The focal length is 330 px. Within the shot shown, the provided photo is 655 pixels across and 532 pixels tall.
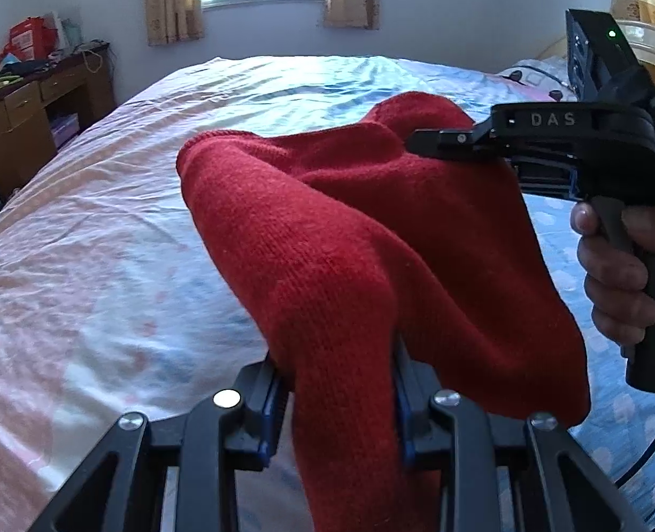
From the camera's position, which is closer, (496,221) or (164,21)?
(496,221)

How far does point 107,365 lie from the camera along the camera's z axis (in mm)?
192

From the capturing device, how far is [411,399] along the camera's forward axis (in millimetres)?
78

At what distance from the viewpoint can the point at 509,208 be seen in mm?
154

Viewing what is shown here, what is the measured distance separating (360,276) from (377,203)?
0.075 metres

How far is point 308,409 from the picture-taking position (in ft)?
0.275

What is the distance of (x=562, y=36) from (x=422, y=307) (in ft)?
6.625

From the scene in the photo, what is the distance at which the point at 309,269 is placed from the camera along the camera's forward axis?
9.4 centimetres

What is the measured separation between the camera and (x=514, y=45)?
1567 millimetres

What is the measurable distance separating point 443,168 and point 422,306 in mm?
86

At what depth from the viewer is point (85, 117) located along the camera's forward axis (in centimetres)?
155.4

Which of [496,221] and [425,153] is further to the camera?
[425,153]

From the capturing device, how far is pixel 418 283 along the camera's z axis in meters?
0.121

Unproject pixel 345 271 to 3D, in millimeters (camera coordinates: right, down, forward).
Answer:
(5, 2, 94)

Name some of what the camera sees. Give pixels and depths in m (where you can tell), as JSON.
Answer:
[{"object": "wooden desk", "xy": [30, 124]}, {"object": "bed", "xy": [78, 237], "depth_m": 0.290}, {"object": "small red knitted garment", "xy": [346, 237], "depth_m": 0.106}]

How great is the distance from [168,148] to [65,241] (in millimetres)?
232

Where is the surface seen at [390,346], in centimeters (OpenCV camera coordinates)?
(1.9, 2.5, 9.6)
